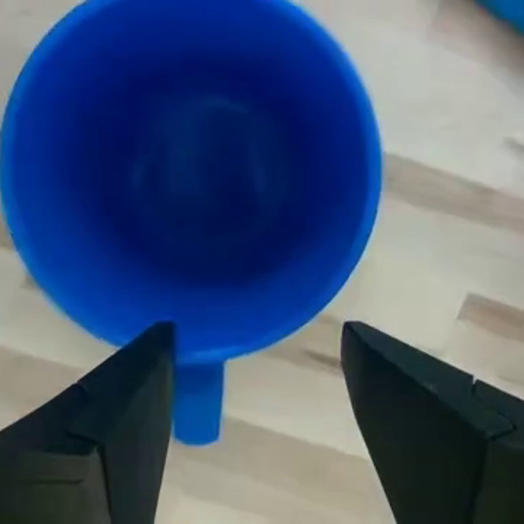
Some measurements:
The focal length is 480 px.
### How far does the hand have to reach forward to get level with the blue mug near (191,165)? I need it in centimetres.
Estimated 9.8 cm.

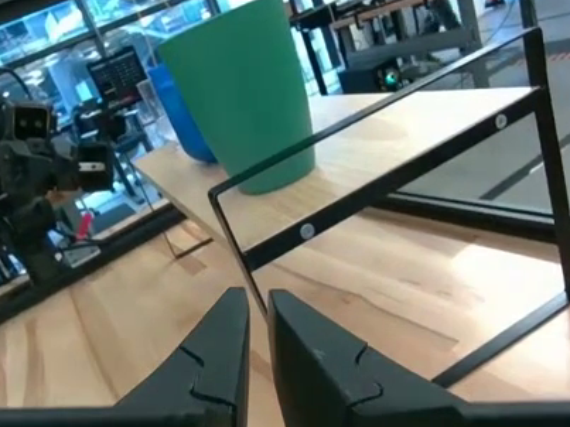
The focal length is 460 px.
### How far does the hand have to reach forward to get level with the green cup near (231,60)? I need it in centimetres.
Estimated 15.9 cm.

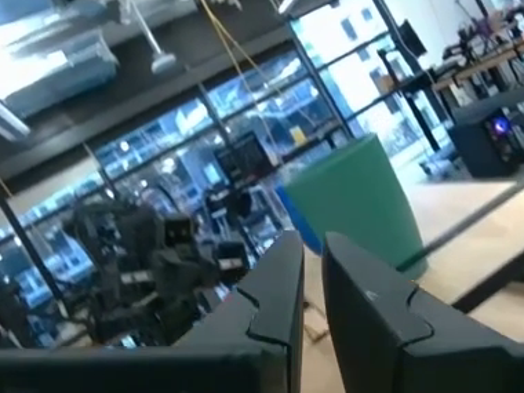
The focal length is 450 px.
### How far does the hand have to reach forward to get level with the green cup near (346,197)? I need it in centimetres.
Estimated 17.3 cm.

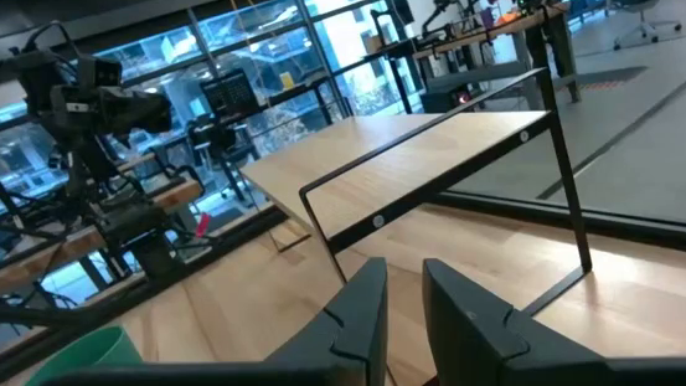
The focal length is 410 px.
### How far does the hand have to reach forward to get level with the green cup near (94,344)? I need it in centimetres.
Estimated 19.3 cm.

